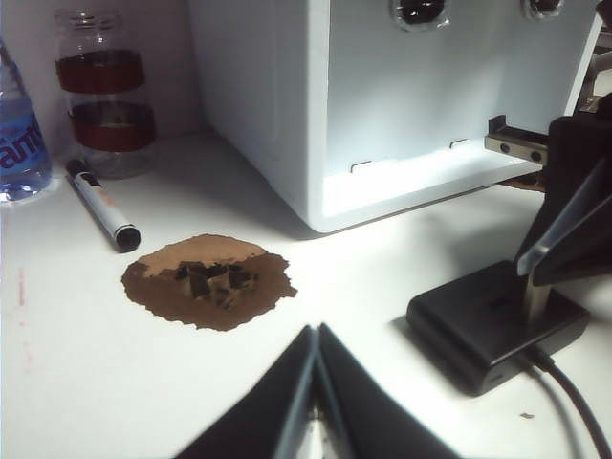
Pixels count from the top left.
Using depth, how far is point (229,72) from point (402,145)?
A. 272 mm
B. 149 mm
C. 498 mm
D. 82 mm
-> B. 149 mm
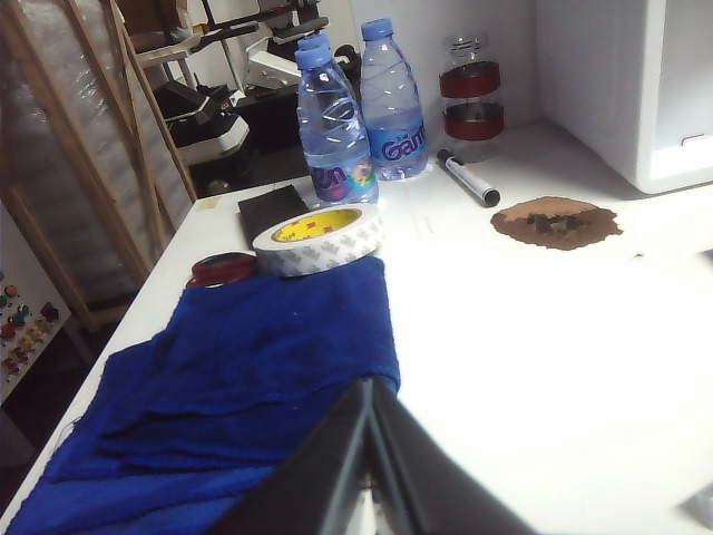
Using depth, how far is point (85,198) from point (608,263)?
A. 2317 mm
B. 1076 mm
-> B. 1076 mm
